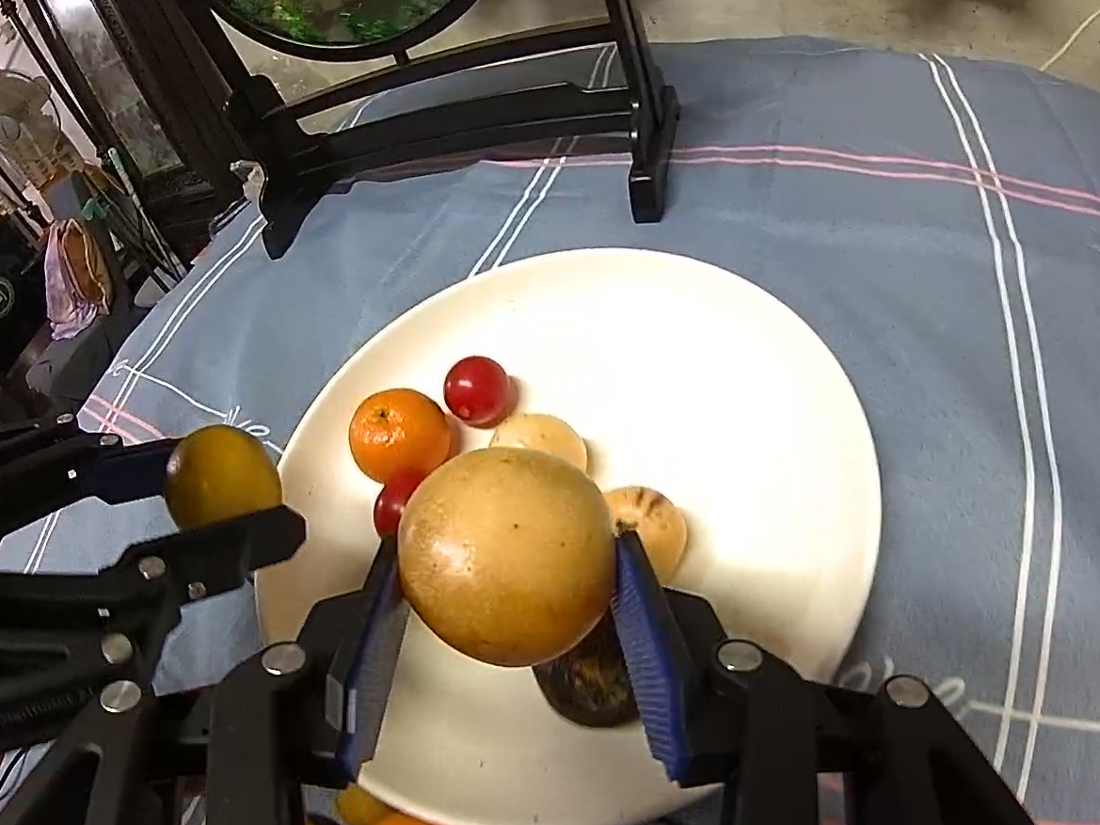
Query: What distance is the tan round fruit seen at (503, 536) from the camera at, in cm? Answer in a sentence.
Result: It's roughly 10.3 centimeters from the lens.
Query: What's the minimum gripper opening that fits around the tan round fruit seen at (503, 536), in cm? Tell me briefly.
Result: Looks like 4.2 centimeters.
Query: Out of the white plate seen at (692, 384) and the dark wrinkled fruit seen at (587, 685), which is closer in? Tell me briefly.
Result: The dark wrinkled fruit.
